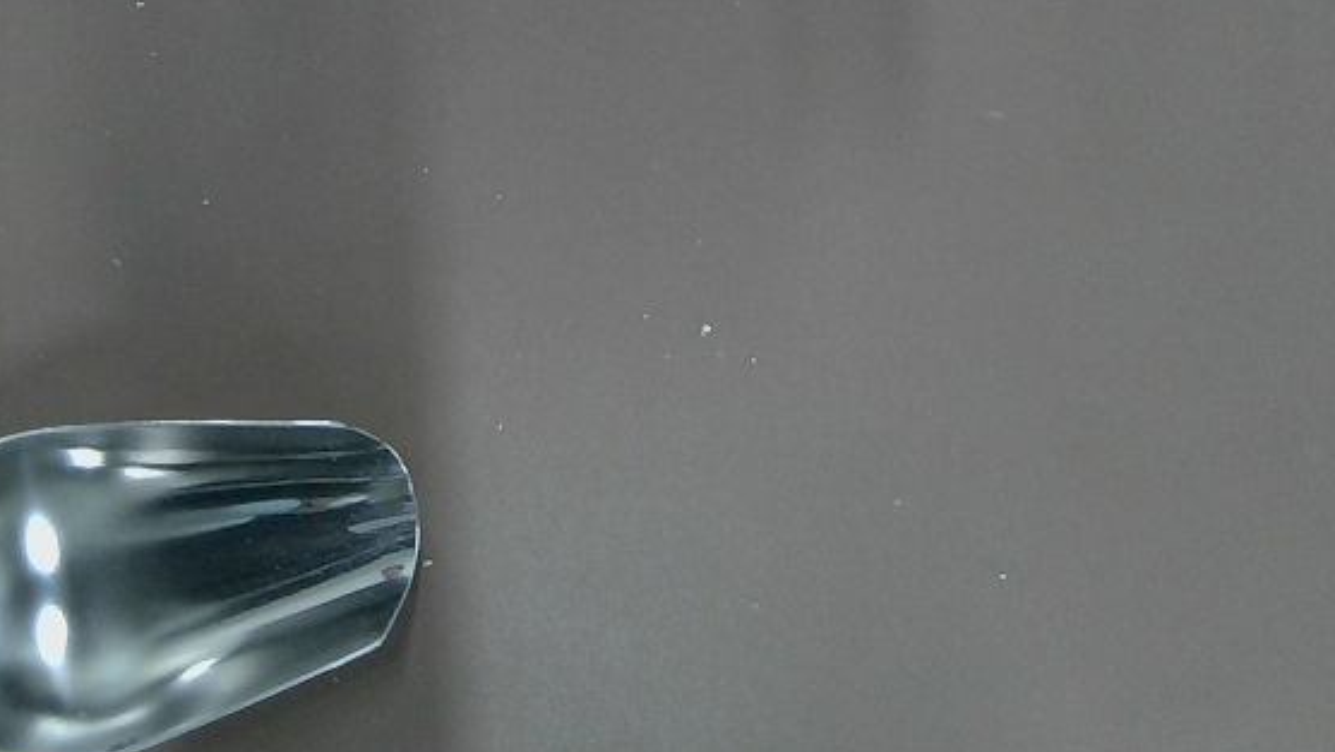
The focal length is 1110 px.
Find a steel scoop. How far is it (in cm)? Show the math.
Pixel: (159, 592)
Opposite edges: (133, 424), (156, 742)
Size in pixels = √((156 - 133)² + (742 - 424)²) = 319 px
True size ≈ 9.3 cm
Distance from the camera = focal length · true size / size in pixels = 1110 · 9.3 / 319 = 32.4 cm
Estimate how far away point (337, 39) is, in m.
0.343
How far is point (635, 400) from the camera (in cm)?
34.7
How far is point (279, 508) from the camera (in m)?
0.341
